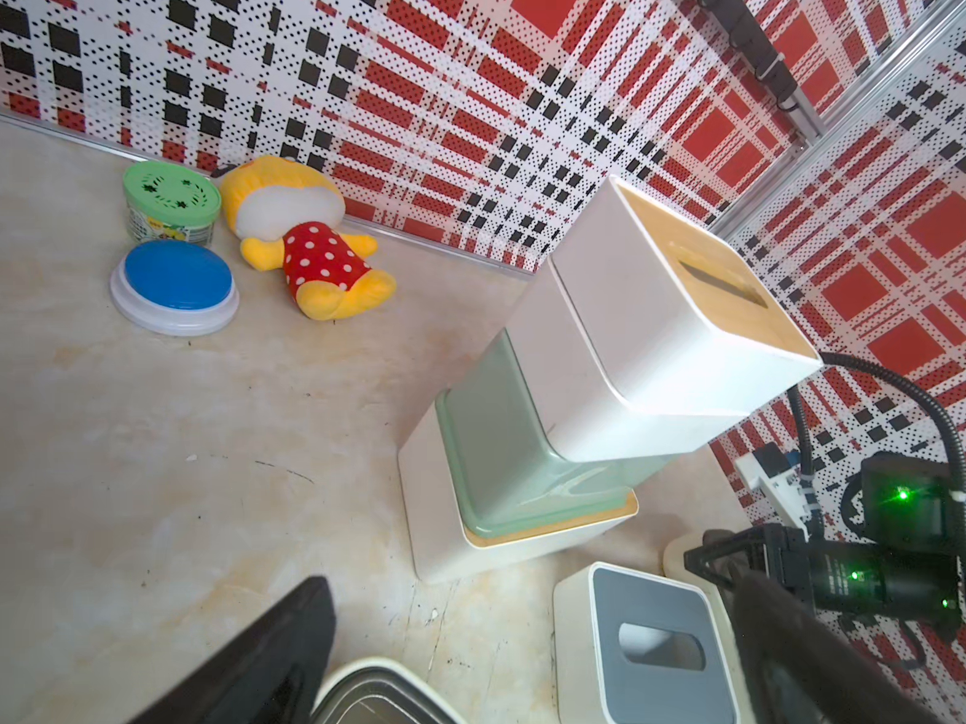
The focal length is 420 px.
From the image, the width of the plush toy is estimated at 11.3 centimetres.
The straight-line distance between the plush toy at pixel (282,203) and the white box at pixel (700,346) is 42.6 centimetres.
